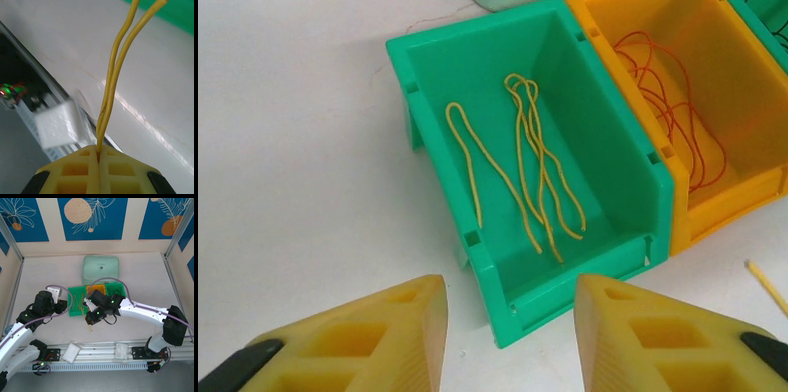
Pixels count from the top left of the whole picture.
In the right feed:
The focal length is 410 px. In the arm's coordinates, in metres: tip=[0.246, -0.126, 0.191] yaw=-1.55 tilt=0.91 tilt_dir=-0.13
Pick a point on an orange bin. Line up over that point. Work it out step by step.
Orange bin: pixel (781, 105)
Spot straight below the gripper: (458, 322)
Gap right in the image ≈ 0.207 m
Gap up in the image ≈ 0.131 m
Image right, in the arm's axes = (cos(yaw), sin(yaw)) = (cos(-1.55), sin(-1.55)) = (0.021, -1.000)
Image up, in the arm's axes = (-sin(yaw), cos(yaw)) = (1.000, 0.021)
Move = gap right · image right + gap up · image up = 0.207 · (0.021, -1.000) + 0.131 · (1.000, 0.021) = (0.135, -0.204) m
New position = tip + move = (0.246, -0.126) + (0.135, -0.204) = (0.381, -0.330) m
Distance to move = √(0.135² + (-0.204)²) = 0.245 m
Lined up before the move (within 0.02 m)? 0.245 ≥ 0.02, so no
